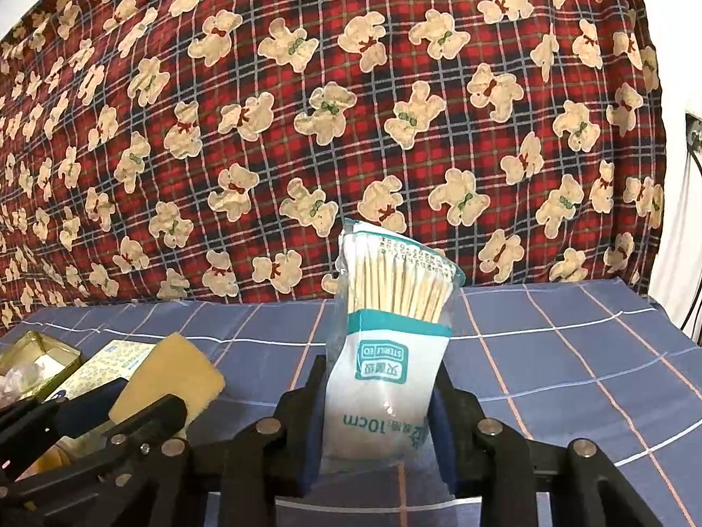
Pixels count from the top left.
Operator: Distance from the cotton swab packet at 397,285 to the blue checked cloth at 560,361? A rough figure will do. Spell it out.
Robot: nine inches
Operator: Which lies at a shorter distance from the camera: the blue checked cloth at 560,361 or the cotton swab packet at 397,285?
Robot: the cotton swab packet
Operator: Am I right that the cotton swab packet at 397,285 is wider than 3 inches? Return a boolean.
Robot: false
